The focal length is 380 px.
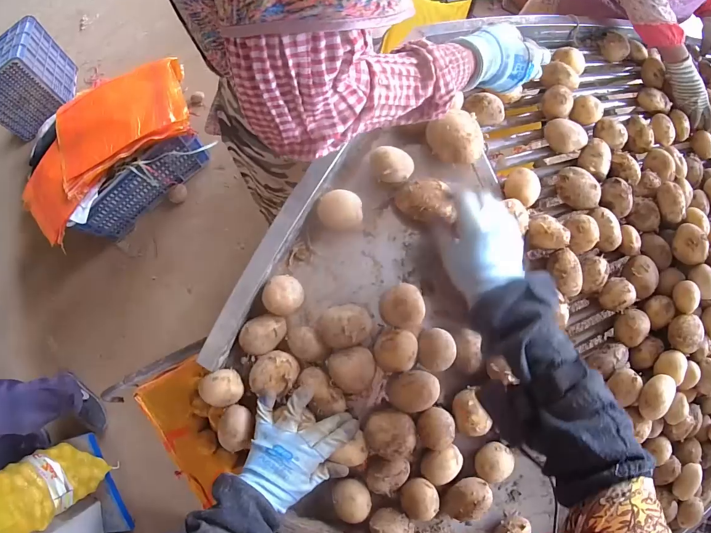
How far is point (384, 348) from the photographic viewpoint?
445 millimetres

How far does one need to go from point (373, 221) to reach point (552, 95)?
341mm

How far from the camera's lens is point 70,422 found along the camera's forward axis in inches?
39.63

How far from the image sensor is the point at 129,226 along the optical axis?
1224 millimetres

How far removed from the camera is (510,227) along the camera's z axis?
0.37m

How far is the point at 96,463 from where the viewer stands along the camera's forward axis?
0.97 m

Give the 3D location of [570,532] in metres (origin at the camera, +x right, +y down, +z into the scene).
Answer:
(0.189, 0.230, 0.228)

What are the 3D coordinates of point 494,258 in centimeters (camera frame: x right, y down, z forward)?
(13.6, -0.9, 35.4)

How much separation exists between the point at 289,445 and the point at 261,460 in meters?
0.04

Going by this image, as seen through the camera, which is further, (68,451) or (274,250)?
(68,451)

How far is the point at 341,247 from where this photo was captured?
49.4cm

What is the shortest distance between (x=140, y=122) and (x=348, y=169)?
0.83 metres

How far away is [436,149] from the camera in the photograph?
1.538 ft

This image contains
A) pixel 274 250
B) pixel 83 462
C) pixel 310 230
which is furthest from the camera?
pixel 83 462

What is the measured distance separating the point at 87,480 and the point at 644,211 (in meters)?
1.65

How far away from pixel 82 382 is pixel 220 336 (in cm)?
118.3

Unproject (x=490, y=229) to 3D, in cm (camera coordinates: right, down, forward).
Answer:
(13.4, -3.9, 35.8)

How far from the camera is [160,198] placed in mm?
1260

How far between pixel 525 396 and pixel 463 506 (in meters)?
0.19

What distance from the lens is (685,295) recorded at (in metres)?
0.39

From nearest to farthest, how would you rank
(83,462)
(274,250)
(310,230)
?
(274,250) < (310,230) < (83,462)

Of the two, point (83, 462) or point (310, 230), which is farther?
point (83, 462)
